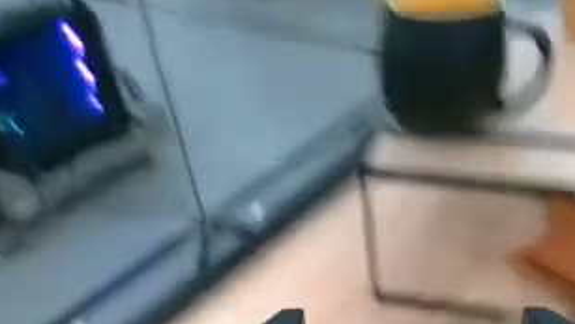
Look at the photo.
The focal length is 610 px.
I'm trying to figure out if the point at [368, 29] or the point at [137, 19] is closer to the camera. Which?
the point at [368, 29]
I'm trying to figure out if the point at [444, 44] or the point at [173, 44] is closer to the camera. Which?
the point at [444, 44]
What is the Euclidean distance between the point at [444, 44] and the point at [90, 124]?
2.32 m
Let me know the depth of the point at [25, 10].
2.37 m
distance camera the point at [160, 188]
2.45 m
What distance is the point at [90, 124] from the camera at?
2.58 m
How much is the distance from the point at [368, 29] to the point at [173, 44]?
1.20 m
